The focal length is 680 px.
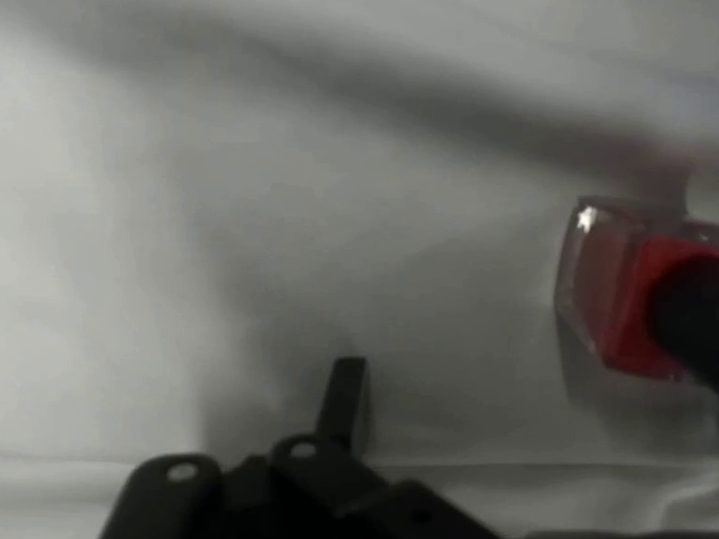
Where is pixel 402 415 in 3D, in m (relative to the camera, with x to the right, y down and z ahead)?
(0.010, 0.034, 0.158)

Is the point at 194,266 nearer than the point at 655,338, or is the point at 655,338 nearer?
the point at 655,338

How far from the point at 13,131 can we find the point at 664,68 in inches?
5.48

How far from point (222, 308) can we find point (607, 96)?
9.6cm

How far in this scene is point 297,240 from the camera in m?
0.153

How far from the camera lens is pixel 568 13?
0.460 ft

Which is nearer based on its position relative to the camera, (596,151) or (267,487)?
(267,487)

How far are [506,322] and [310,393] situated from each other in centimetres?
4.8

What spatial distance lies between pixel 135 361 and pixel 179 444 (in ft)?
0.073

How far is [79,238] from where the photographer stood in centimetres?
15.8

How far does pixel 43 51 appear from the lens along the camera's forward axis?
0.493ft

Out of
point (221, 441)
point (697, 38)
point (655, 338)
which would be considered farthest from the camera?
point (221, 441)

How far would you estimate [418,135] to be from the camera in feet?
0.481

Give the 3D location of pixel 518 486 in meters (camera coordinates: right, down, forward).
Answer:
(0.038, 0.052, 0.158)

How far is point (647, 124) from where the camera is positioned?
142 mm

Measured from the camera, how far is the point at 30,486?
0.170m

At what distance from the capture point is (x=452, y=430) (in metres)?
0.157

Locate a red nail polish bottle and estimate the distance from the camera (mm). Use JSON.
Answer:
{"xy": [642, 294], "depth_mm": 108}
